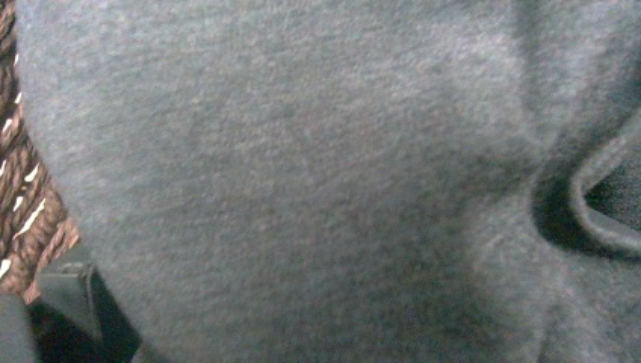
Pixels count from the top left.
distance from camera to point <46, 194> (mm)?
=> 135 mm.
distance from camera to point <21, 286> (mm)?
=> 127 mm.
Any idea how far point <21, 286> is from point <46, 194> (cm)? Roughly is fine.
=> 4 cm.
